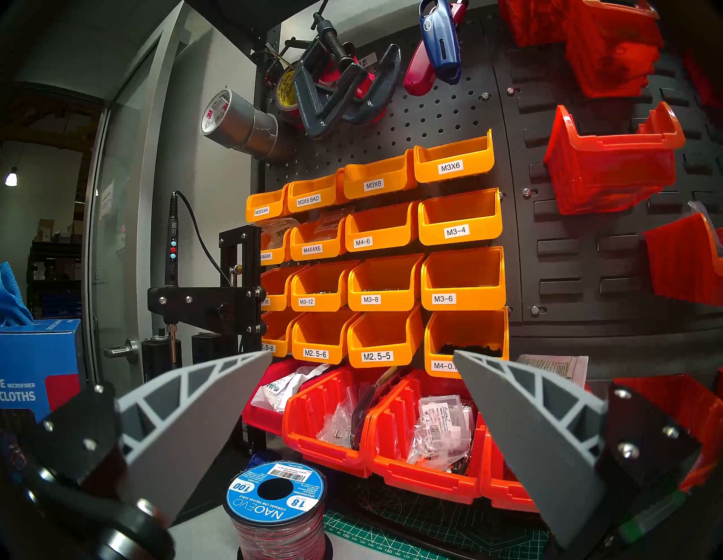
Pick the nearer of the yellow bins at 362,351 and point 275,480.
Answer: Of the two, the yellow bins at 362,351 and point 275,480, the one nearest the camera is point 275,480.
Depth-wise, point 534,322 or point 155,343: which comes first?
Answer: Looking at point 534,322 and point 155,343, the camera sits closer to point 534,322.
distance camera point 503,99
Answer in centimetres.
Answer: The camera is separated from point 503,99 by 34.4 centimetres.
